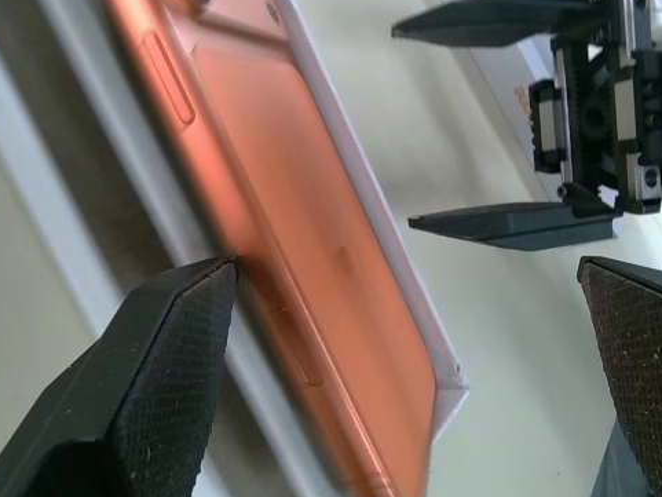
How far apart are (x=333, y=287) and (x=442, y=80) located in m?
0.183

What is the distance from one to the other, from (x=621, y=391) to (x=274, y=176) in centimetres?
7.6

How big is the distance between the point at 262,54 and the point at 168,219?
2.12 inches

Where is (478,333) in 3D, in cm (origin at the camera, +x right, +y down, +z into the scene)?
(6.4, 3.7, 23.3)

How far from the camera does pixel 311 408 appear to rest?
0.109 meters

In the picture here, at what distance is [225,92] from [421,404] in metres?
0.095

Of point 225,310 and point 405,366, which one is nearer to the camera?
point 225,310

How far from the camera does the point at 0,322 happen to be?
0.377 feet

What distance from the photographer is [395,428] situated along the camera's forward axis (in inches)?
4.77

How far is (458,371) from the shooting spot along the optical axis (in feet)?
0.640

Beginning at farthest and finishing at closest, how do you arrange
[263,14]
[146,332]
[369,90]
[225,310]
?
[369,90] > [263,14] > [225,310] > [146,332]

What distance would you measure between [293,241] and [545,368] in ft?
0.659

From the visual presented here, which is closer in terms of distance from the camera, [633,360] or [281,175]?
[633,360]

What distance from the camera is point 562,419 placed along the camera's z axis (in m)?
0.264

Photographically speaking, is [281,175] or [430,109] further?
[430,109]

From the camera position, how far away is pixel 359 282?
0.457 feet

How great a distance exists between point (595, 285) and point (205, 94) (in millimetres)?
81

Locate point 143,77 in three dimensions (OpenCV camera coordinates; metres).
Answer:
(-0.036, -0.033, 0.105)

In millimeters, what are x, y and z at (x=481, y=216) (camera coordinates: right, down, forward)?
(47, -10, 166)

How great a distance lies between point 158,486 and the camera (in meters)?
0.069

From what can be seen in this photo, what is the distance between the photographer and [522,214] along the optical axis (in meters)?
0.170

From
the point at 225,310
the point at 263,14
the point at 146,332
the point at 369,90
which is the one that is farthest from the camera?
the point at 369,90

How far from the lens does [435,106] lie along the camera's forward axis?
25.8cm
